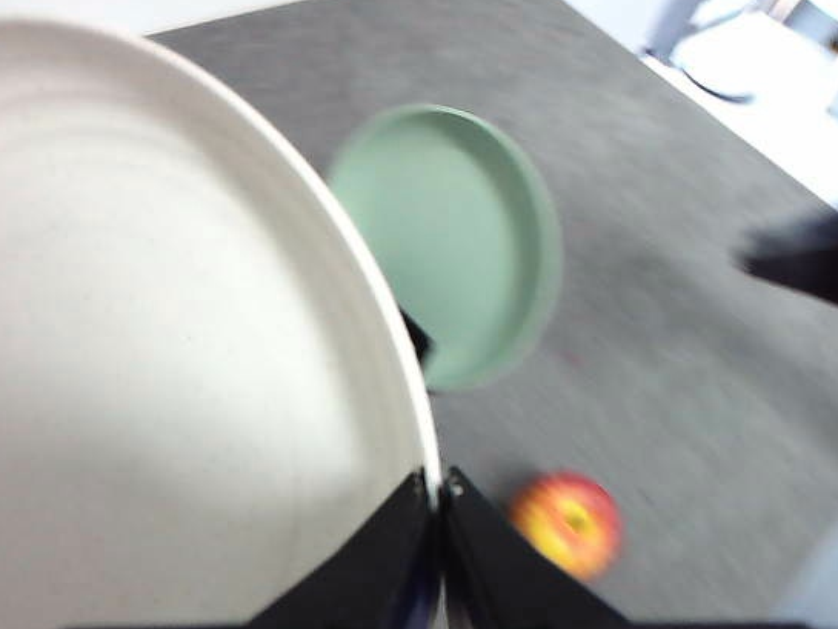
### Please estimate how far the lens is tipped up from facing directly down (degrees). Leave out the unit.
40

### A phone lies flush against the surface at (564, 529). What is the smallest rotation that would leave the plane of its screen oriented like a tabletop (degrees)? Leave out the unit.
8

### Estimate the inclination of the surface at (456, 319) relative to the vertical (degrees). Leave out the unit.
28

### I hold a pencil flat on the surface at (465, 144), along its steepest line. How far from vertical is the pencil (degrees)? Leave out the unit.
3

